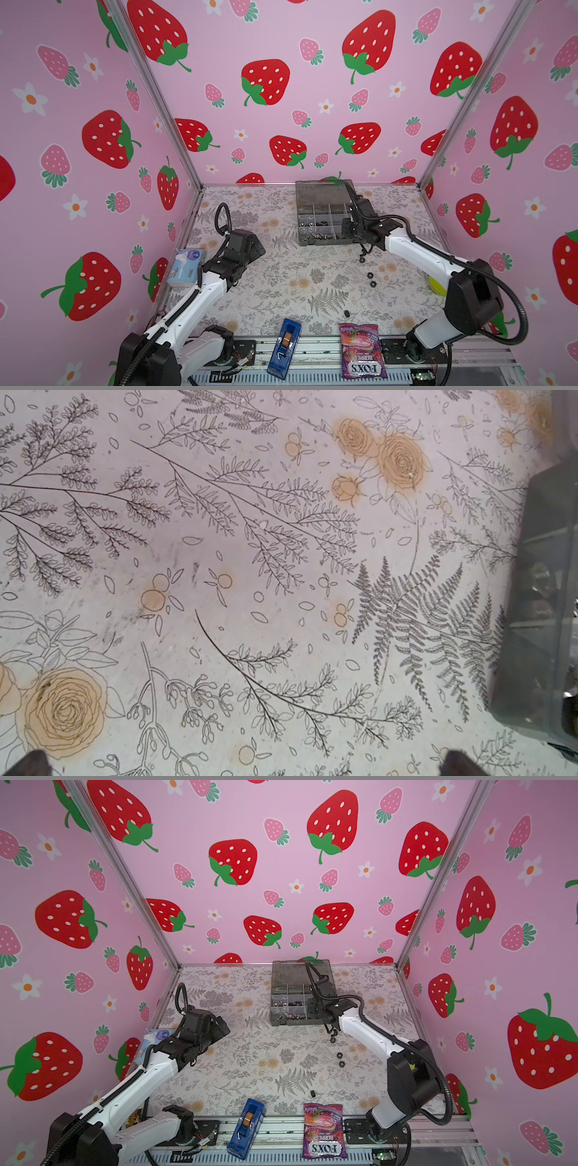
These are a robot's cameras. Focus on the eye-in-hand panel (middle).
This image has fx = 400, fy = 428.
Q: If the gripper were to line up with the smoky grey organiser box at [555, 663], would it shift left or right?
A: right
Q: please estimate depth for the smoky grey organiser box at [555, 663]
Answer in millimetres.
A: 241
